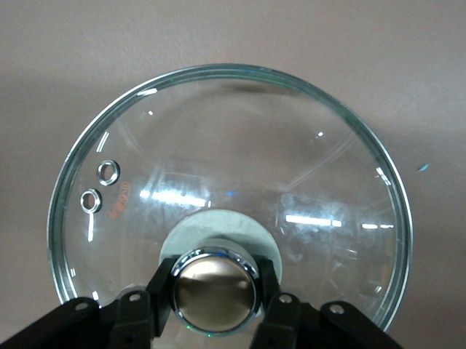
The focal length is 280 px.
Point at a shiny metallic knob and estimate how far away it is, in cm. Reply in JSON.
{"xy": [214, 290], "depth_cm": 13.7}
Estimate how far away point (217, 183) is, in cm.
25.7
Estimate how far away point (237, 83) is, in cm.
23.3
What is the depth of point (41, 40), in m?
0.235
